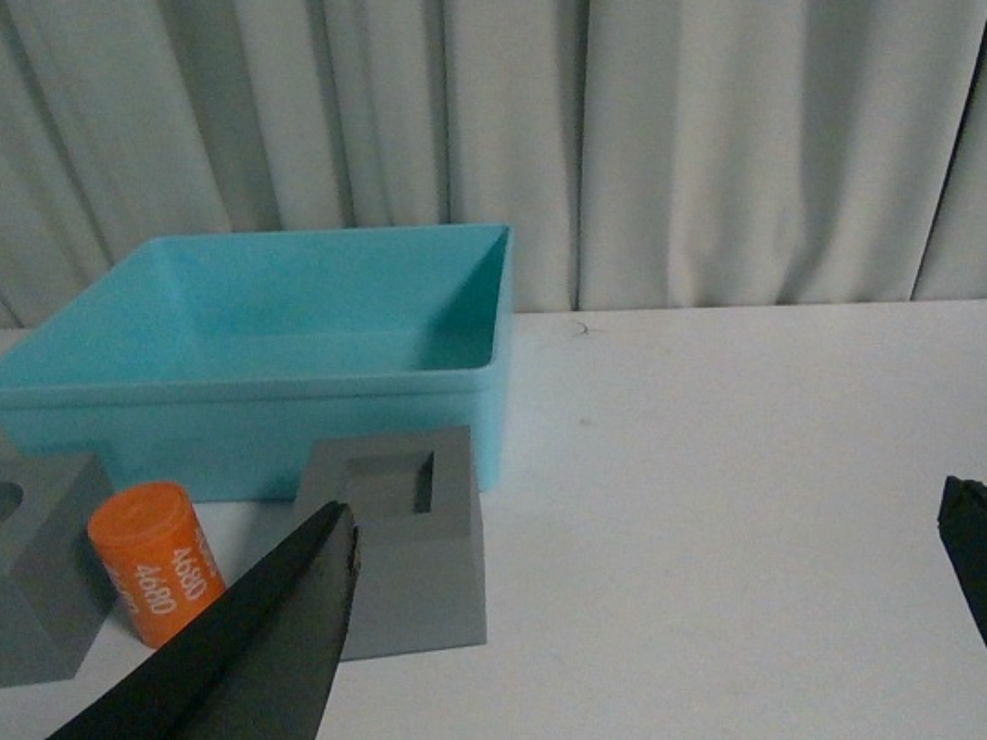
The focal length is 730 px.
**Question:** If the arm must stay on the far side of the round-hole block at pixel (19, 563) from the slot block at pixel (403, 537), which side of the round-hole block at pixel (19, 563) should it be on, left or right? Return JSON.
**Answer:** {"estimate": "left"}

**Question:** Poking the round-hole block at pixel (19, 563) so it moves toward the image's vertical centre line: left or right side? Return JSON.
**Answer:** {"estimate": "left"}

